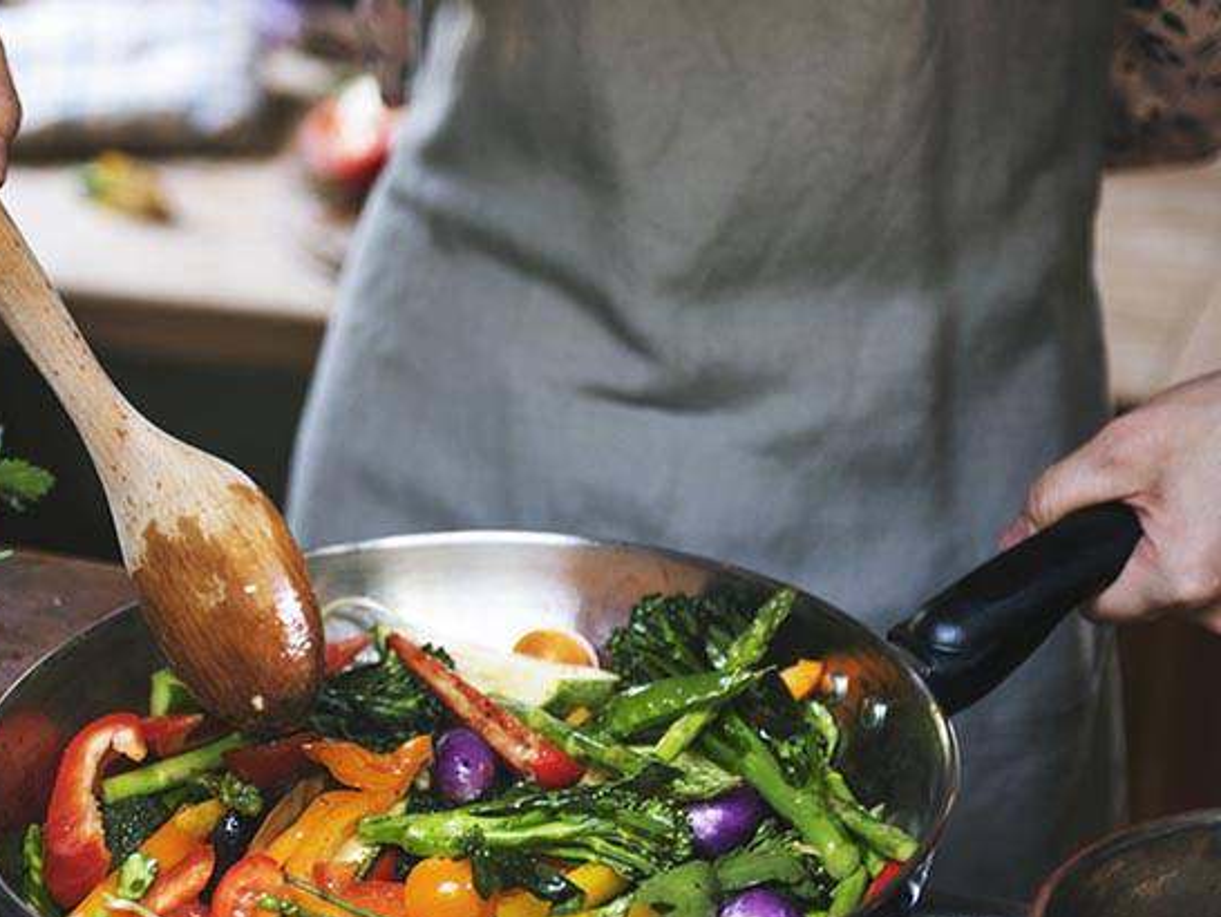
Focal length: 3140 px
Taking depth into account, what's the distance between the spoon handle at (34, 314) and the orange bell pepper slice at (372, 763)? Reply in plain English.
Estimated: 0.17 meters.
